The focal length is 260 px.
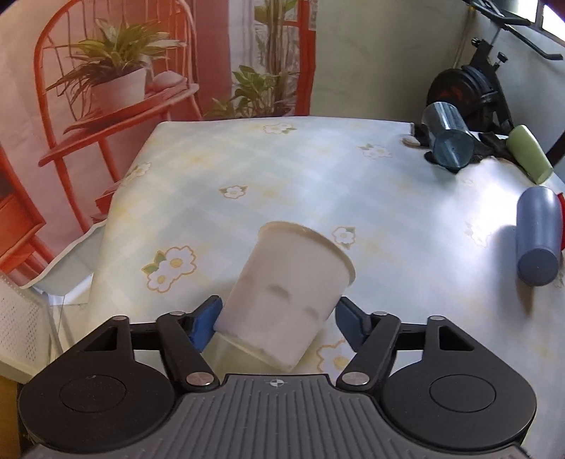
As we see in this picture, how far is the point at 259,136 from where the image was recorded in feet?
1.055

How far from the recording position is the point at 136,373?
5.7 cm

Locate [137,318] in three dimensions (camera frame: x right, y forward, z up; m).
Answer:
(-0.098, 0.161, -0.055)

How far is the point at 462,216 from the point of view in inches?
9.33

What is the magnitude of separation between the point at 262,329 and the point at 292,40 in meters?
0.908

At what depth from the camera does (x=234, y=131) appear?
13.07 inches

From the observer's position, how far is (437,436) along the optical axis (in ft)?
0.116

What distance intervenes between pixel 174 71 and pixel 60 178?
383mm

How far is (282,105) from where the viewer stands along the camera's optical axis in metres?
0.855

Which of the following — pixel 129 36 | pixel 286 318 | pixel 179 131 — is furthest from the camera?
pixel 129 36

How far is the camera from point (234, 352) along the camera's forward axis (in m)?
0.151

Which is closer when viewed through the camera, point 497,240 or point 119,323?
point 119,323

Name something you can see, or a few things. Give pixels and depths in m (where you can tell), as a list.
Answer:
- white cup (289,290): 0.120 m
- floral table (317,169): 0.276 m
- blue cup (538,237)

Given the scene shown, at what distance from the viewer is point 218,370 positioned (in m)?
0.143

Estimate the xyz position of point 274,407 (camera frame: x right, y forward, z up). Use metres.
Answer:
(-0.001, 0.051, -0.038)

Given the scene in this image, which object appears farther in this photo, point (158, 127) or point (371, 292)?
point (158, 127)

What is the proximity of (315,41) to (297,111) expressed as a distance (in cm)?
29.2

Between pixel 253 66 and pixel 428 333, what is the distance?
831mm
